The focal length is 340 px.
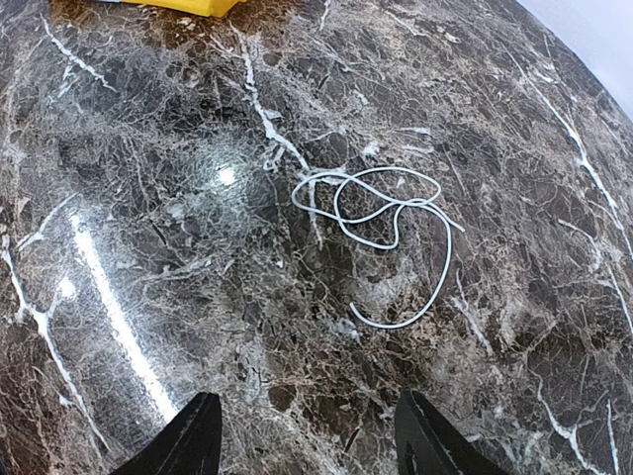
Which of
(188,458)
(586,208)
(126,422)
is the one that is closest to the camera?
(188,458)

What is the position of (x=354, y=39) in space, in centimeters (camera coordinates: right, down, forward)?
(4.1, -17.3, 25.9)

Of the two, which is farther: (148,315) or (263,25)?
(263,25)

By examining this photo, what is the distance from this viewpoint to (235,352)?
0.19 meters

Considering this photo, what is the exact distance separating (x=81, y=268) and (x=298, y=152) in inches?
6.75

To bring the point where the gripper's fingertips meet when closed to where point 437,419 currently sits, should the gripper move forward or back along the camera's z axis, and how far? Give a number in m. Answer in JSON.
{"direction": "back", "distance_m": 0.022}

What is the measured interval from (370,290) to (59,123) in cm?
29.2

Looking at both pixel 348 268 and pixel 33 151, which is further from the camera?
pixel 33 151

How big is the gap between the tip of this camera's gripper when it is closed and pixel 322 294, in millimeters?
107

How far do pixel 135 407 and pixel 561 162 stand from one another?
0.37 metres

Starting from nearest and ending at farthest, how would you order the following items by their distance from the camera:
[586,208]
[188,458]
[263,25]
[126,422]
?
[188,458] < [126,422] < [586,208] < [263,25]

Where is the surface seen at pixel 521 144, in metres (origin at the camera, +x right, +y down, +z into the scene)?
(0.176, -0.076, 0.232)

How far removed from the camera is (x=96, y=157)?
0.22 meters

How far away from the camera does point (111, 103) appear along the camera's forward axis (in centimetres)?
23.9

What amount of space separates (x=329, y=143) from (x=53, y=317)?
23.1cm

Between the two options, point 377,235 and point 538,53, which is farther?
point 538,53

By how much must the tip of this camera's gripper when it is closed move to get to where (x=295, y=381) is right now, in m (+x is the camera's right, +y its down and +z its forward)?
(-0.007, 0.030, 0.090)

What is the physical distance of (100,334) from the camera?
18.7 centimetres

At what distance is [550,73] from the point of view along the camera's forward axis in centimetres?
26.0

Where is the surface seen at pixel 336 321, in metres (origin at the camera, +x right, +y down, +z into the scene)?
(0.017, 0.048, 0.194)

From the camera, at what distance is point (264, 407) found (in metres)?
0.18

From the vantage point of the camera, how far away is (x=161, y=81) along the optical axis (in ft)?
0.80

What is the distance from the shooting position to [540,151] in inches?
9.11

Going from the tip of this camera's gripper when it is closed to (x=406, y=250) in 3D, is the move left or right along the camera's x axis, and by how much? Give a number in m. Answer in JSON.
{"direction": "right", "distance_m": 0.062}

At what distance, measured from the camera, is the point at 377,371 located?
18.5 cm

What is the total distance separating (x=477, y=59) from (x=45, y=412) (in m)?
0.46

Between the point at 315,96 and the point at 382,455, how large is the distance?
248mm
